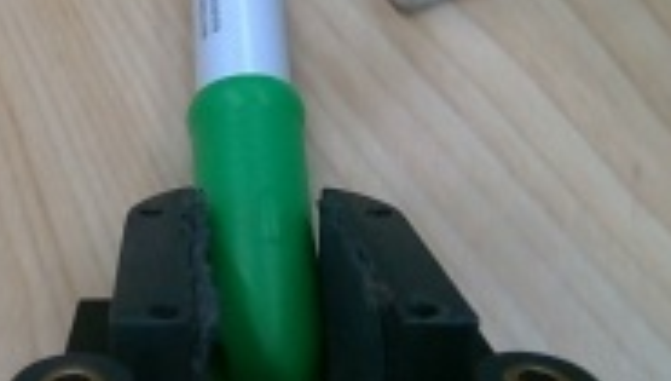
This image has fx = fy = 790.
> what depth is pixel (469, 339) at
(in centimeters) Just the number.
7.3
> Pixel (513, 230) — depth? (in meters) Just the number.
0.128
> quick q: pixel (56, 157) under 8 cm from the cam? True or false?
false
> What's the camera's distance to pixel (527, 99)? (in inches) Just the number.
5.5
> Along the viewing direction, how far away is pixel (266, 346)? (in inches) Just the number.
3.3
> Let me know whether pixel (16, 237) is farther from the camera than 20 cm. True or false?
false
